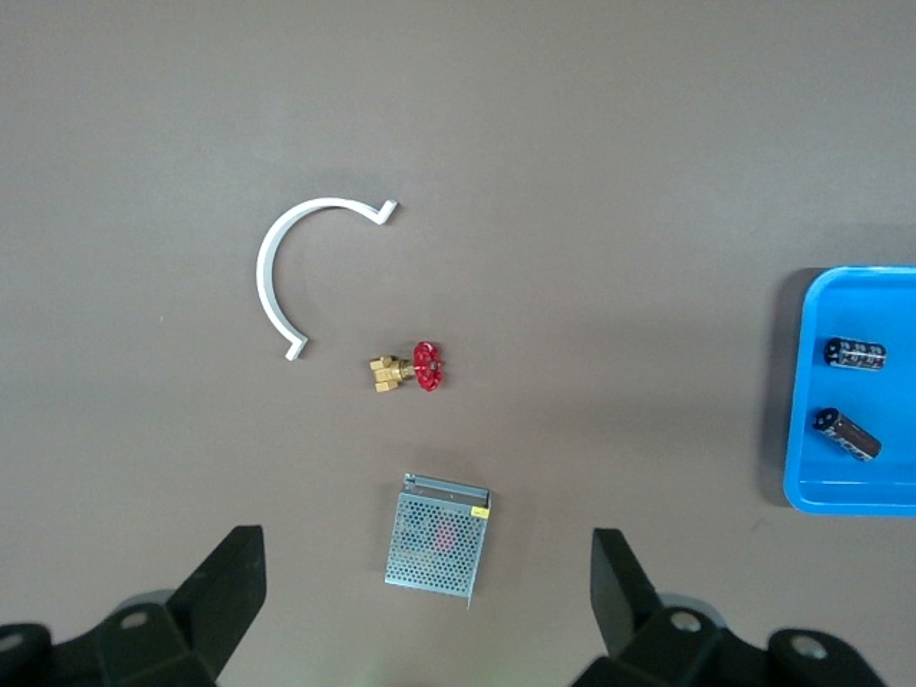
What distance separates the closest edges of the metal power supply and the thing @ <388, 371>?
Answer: approximately 102mm
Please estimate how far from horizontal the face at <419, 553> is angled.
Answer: approximately 5°
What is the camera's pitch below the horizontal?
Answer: approximately 80°
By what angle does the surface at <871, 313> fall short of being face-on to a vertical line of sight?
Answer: approximately 0°
